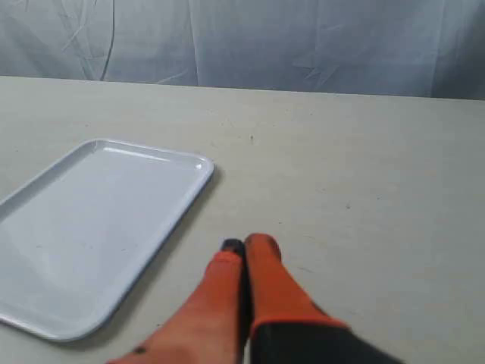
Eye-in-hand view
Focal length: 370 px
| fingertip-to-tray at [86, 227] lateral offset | left 6 in |
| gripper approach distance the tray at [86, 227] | 10 in |
